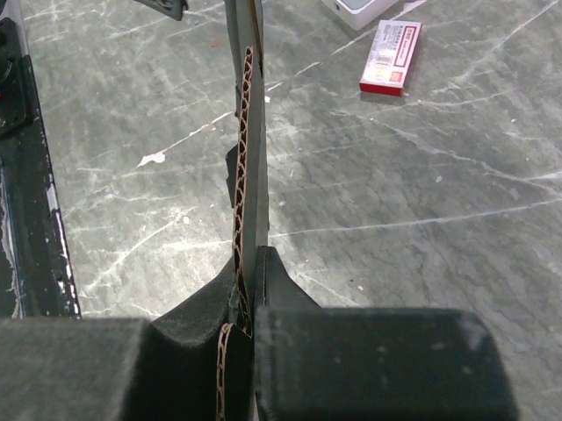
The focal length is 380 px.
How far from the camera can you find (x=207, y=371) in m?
0.049

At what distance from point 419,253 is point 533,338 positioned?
92 mm

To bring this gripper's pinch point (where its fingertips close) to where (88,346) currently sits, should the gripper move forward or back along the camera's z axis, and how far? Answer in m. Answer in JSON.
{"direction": "back", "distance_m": 0.117}

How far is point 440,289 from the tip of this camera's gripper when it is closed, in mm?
192

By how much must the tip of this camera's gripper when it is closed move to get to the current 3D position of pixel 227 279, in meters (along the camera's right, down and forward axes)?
(-0.006, 0.001, -0.043)

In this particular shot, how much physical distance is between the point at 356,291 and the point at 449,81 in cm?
19.9

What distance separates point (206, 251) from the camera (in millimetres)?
347

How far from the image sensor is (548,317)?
26.3 centimetres

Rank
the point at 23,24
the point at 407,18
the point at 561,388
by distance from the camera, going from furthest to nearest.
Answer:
the point at 23,24
the point at 407,18
the point at 561,388

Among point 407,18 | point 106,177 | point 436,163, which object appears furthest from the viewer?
point 106,177

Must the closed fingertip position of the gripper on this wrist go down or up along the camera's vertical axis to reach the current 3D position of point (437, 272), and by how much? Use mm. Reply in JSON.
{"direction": "down", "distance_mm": 29}

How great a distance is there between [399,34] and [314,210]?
0.176m

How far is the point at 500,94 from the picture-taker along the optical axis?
12.47 inches

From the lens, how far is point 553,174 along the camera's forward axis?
28.8cm

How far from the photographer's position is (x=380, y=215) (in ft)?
1.031

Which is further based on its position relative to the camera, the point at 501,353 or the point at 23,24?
the point at 23,24

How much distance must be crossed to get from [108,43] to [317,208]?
1.150ft

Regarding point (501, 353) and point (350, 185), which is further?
point (350, 185)

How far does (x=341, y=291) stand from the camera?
305 millimetres

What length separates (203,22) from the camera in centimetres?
43.3

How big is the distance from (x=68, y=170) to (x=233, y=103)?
0.676 feet

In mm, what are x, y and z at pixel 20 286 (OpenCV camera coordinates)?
(-273, 80, 390)

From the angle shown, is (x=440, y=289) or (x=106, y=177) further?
(x=106, y=177)

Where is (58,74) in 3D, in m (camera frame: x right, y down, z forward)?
(-0.285, -0.174, 0.476)

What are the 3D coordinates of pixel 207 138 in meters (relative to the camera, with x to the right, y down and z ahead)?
(-0.074, -0.073, 0.384)

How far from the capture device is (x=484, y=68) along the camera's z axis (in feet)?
1.073

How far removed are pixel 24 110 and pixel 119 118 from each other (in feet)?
0.468
